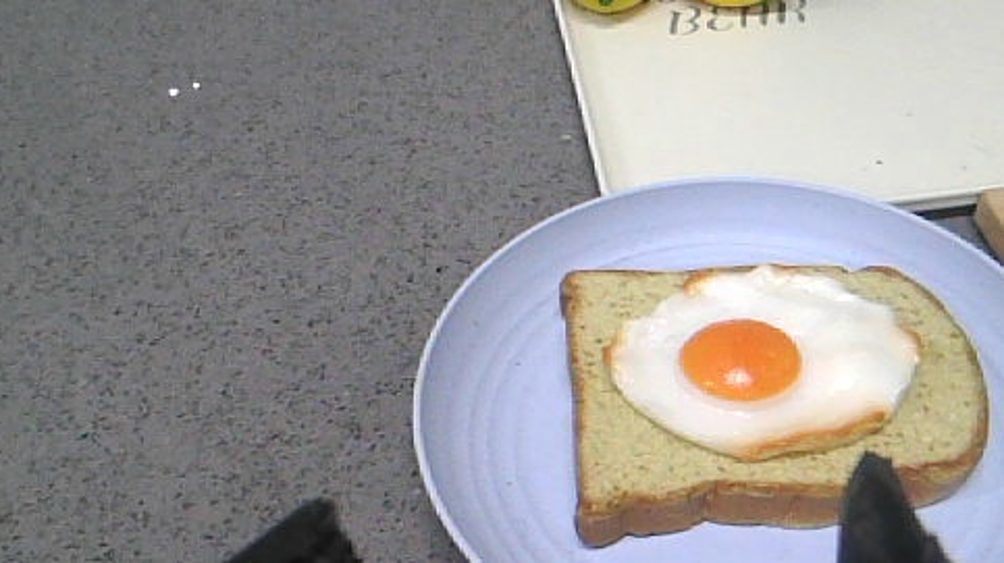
A gripper closing on the fried egg needs an opening of about 9.0 centimetres.
The depth of the bread is 32.2 centimetres.
Seen from the camera, the fried egg lies at a depth of 33.9 centimetres.
From the fried egg seen at (763, 362) to the bread seen at (647, 480) it is 5.7 centimetres.
